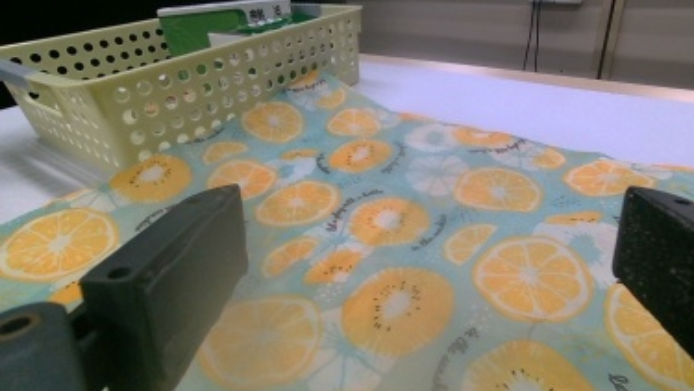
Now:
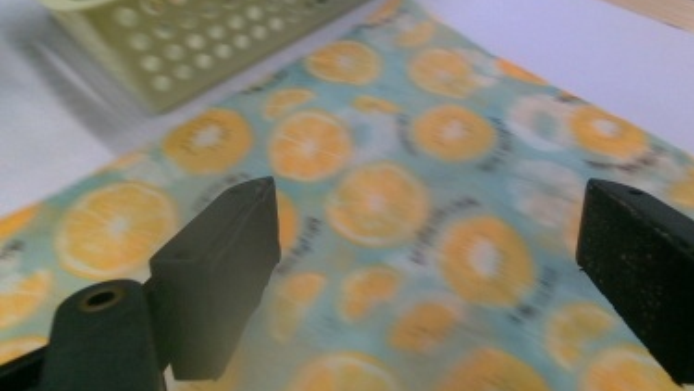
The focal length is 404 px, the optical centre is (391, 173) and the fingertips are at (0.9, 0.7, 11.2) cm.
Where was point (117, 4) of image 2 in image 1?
[117, 83]
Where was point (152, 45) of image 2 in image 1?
[139, 121]
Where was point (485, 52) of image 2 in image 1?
[389, 110]
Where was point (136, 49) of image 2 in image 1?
[125, 123]
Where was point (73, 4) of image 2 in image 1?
[81, 82]
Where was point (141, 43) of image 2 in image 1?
[130, 118]
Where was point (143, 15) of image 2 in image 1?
[135, 95]
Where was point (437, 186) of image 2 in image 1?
[348, 186]
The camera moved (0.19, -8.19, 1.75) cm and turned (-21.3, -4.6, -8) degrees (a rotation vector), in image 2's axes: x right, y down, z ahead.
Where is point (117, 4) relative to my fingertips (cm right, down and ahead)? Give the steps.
Match in image 1: (117, 83)
Lens distortion: small
Without the rotation = (117, 83) rotated by (21.3, 4.6, 8) degrees = (144, -131)
Disparity in y = -131 - 4 = -135 px
Pixels from centre = -131 - 173 = -304 px
Depth = (focal length × move down - pixels from centre × move ahead) / disparity = (404 × (-8.19) - (-304) × 1.75) / (-135) = (-3308.76 - (-532)) / (-135) = -2776.76 / (-135) = 20.6 cm
Right of the camera ≈ -14.1 cm
Down from the camera ≈ -8.7 cm
From the fingertips = (right, down, depth) - fingertips = (-14.1, -8.7, 20.6) - (0.9, 0.7, 11.2) = (-15.0, -9.4, 9.4) cm
Between the fingers? no
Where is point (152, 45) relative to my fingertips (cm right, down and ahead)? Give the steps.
Match in image 1: (139, 121)
Lens distortion: small
Without the rotation = (139, 121) rotated by (21.3, 4.6, 8) degrees = (172, -78)
Disparity in y = -78 - 45 = -123 px
Pixels from centre = -78 - 173 = -251 px
Depth = (focal length × move down - pixels from centre × move ahead) / disparity = (404 × (-8.19) - (-251) × 1.75) / (-123) = (-3308.76 - (-439.25)) / (-123) = -2869.51 / (-123) = 23.3 cm
Right of the camera ≈ -13.9 cm
Down from the camera ≈ -7.5 cm
From the fingertips = (right, down, depth) - fingertips = (-13.9, -7.5, 23.3) - (0.9, 0.7, 11.2) = (-14.8, -8.2, 12.1) cm
Between the fingers? no
